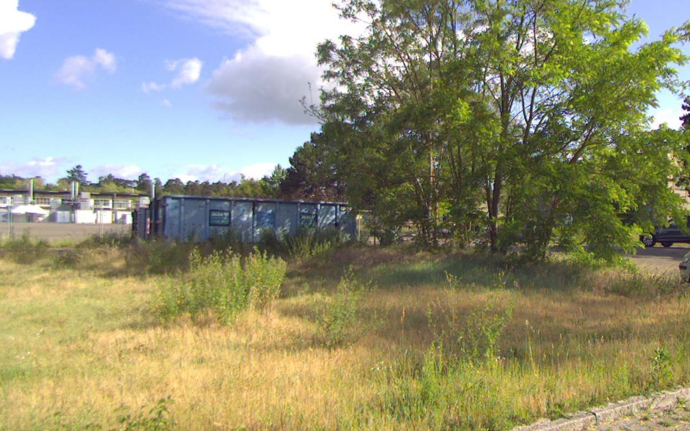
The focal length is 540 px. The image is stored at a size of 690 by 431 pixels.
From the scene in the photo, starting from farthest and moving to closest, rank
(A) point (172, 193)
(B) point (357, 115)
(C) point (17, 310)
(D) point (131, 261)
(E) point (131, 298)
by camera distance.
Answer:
(A) point (172, 193), (B) point (357, 115), (D) point (131, 261), (E) point (131, 298), (C) point (17, 310)

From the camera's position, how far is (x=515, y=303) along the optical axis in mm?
8437

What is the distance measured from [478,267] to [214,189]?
11028 millimetres

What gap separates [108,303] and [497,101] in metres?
10.5

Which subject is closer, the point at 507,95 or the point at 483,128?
the point at 483,128

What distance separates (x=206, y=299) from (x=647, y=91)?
30.5 ft

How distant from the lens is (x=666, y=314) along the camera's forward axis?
23.3 feet

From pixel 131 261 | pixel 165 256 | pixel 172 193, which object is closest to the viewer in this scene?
pixel 165 256

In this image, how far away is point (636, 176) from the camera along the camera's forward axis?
11280 millimetres

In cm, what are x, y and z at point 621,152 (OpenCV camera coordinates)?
(630, -138, 1152)

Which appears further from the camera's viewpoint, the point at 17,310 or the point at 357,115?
the point at 357,115

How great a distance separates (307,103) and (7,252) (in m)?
9.96

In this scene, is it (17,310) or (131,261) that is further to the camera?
(131,261)

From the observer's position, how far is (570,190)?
10.4 meters

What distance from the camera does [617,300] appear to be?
346 inches

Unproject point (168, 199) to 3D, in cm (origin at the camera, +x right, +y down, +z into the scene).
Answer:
(-521, -47, 1699)

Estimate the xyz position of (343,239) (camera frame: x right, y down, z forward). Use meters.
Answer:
(-0.02, 0.69, 16.32)

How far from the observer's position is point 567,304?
815 cm

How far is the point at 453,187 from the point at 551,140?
136 inches

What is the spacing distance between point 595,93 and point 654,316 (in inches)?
183

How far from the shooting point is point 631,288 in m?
9.52

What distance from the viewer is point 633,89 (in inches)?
383

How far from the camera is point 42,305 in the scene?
859 centimetres
